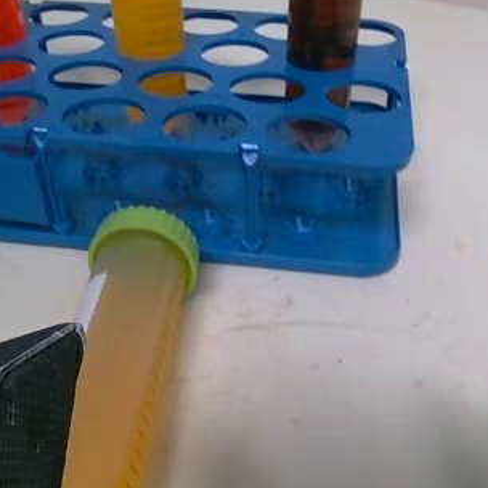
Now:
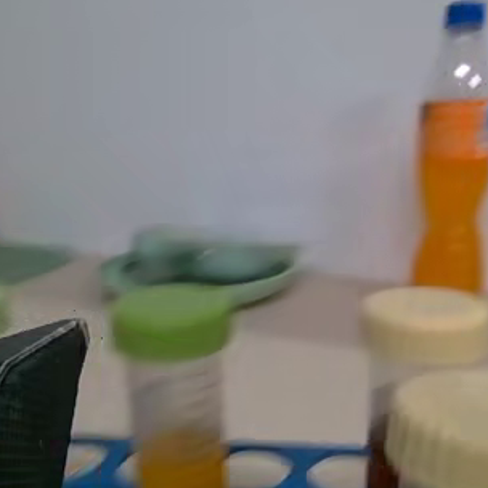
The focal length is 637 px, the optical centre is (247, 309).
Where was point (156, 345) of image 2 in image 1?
out of view
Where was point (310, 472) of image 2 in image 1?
[254, 29]
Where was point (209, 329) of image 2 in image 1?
out of view
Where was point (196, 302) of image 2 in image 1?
out of view
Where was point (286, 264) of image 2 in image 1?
out of view
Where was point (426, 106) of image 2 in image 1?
out of view
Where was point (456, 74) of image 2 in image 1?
out of view
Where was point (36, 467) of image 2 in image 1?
on the gripper
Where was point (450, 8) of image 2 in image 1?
out of view
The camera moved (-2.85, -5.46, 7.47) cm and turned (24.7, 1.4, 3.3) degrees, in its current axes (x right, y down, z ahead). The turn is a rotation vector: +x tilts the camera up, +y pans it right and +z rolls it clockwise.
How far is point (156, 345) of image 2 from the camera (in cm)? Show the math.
Match in image 1: out of view, so can't triangulate
Estimated depth ≈ 17.4 cm
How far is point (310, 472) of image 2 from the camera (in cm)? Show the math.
Match in image 1: (254, 29)
Lens distortion: small
Without the rotation = (254, 29) rotated by (-24.7, -1.4, -3.3) degrees = (231, 320)
Disparity in y = 320 - 472 = -152 px
Pixels from centre = 320 - 309 = 11 px
Depth = (focal length * move down - pixels from centre * move ahead) / disparity = (637 * (-5.46) - 11 * 7.47) / (-152) = (-3478.02 - 82.17) / (-152) = -3560.19 / (-152) = 23.4 cm
